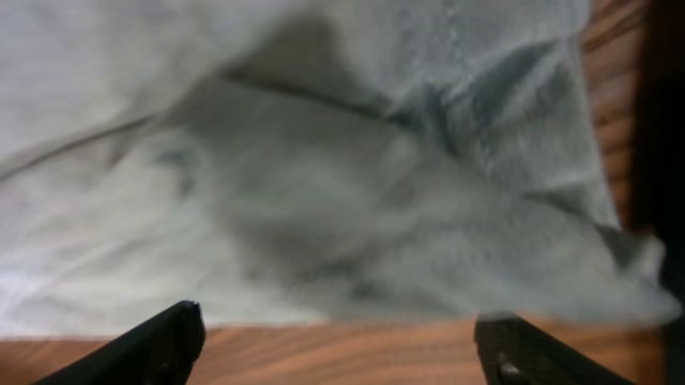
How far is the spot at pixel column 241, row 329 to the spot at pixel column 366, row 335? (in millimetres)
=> roughly 56 mm
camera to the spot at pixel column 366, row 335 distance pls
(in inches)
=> I'd say 5.2 in.
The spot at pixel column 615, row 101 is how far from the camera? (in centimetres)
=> About 6.4 cm.
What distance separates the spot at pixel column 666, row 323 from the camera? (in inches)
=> Approximately 3.7 in.
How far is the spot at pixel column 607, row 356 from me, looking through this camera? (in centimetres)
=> 11.2 cm from the camera.
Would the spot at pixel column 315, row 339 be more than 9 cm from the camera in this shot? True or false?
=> True
